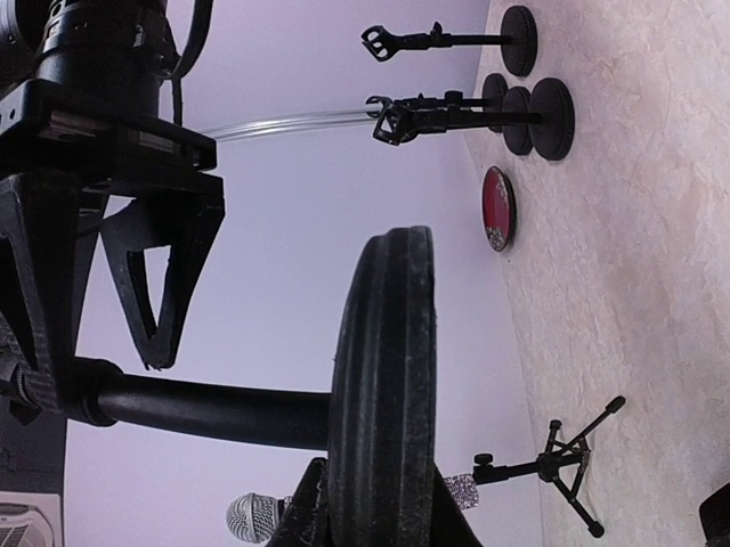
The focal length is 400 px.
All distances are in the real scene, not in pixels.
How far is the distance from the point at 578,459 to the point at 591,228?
28.2cm

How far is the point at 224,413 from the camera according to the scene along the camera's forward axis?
4.09 inches

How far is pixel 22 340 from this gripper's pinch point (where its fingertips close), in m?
0.12

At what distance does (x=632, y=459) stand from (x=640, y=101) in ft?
1.18

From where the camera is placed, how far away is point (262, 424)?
0.335ft

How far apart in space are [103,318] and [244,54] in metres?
0.66

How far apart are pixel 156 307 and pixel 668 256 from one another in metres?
0.85

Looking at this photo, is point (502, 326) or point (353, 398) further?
point (502, 326)

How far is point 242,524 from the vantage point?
0.30 metres

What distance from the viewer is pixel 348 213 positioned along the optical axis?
33.17 inches

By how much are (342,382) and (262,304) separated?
2.382 ft

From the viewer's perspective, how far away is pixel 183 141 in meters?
0.15

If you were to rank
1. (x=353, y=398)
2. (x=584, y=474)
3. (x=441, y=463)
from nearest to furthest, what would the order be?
(x=353, y=398)
(x=584, y=474)
(x=441, y=463)

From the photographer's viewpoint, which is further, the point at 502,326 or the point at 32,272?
the point at 502,326

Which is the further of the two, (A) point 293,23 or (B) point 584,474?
(A) point 293,23

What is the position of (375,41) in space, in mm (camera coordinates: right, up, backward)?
(14, 330, -507)

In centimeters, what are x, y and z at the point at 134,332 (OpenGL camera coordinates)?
(-10.7, -2.7, -16.5)

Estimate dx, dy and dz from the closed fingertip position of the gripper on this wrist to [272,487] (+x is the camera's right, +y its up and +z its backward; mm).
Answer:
(-163, -315, -520)

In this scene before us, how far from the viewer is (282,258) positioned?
0.81 meters

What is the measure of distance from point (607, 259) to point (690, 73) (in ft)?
0.74

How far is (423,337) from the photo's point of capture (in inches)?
2.56

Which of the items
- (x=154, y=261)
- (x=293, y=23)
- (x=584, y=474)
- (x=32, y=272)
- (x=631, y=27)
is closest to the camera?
(x=32, y=272)

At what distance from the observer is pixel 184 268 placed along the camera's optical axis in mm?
143

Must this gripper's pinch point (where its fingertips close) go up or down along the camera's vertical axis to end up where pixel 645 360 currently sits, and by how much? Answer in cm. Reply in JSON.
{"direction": "down", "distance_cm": 3.4}

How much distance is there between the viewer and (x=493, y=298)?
0.74 metres

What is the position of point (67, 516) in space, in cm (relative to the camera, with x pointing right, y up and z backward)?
(-62.1, -50.6, -56.8)

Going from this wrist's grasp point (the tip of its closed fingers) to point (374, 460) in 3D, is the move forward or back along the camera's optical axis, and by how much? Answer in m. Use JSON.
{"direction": "back", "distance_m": 0.038}
